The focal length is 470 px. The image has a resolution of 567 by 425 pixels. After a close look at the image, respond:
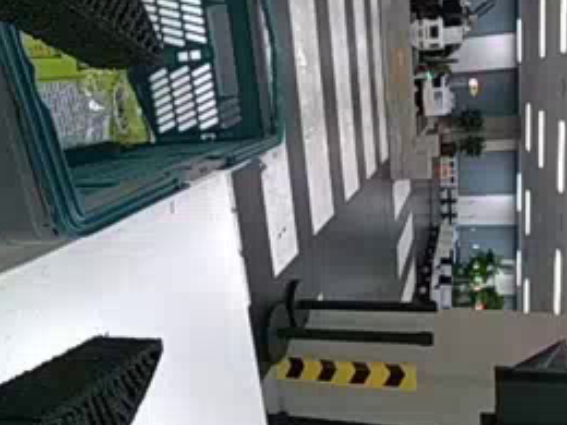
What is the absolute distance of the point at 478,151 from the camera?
1217.6 cm

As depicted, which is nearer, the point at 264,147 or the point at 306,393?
the point at 264,147

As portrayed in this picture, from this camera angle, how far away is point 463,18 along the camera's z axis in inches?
353.61

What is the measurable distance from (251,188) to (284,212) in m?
0.45

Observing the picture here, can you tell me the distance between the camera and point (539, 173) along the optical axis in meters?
10.04

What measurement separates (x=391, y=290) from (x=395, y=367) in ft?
14.03

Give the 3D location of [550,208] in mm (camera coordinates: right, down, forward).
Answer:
(5124, -80, 8539)

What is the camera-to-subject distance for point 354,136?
4.57 meters

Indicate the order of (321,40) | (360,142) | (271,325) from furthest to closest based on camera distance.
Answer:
(360,142), (321,40), (271,325)

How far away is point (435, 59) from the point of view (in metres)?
9.45

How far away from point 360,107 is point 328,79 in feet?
3.87

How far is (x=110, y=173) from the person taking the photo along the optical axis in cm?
37.1

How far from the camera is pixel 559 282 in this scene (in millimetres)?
7775

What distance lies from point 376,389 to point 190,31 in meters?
2.47

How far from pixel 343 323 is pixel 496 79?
10.79 m

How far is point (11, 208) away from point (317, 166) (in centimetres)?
332.7

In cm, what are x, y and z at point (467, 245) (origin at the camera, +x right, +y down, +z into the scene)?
(512.1, 91.4, 1267.2)

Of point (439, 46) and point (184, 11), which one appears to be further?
point (439, 46)

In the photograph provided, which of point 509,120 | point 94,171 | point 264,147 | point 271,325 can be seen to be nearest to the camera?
point 94,171

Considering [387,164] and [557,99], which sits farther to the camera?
[557,99]

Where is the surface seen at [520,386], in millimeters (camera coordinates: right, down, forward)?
(837, 621, 1596)

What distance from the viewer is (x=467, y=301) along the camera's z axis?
1051.7 centimetres

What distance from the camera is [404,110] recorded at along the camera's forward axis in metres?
6.93
